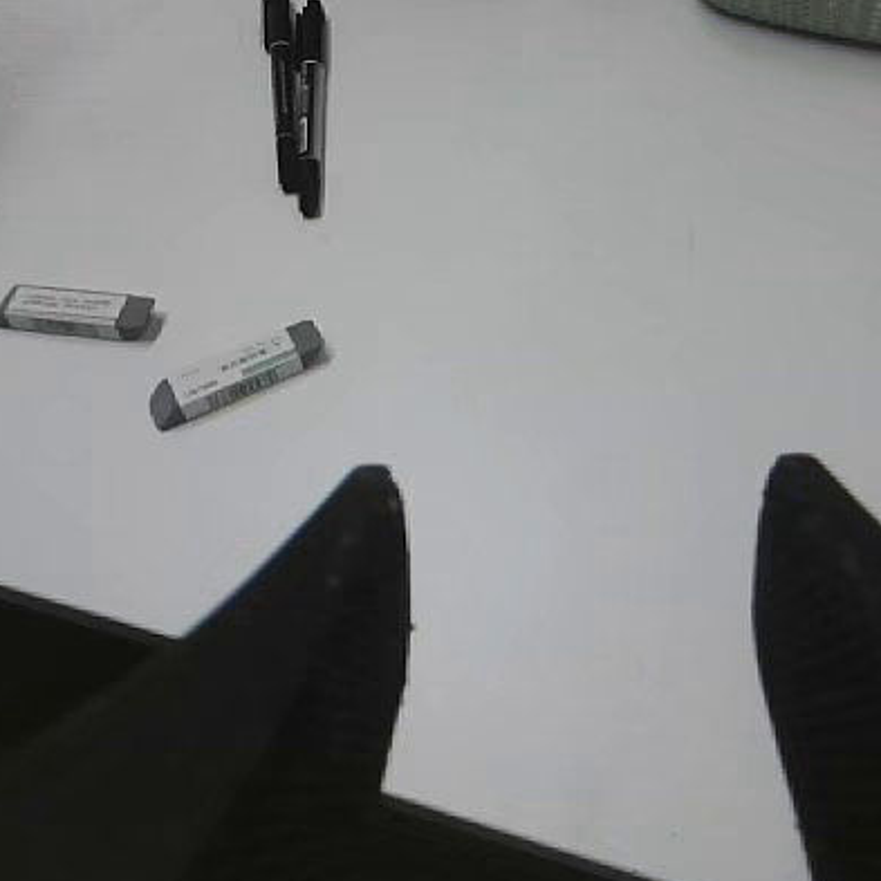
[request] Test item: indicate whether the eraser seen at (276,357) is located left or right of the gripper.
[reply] left
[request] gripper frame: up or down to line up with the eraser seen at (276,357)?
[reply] down
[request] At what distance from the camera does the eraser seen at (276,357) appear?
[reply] about 39.5 centimeters
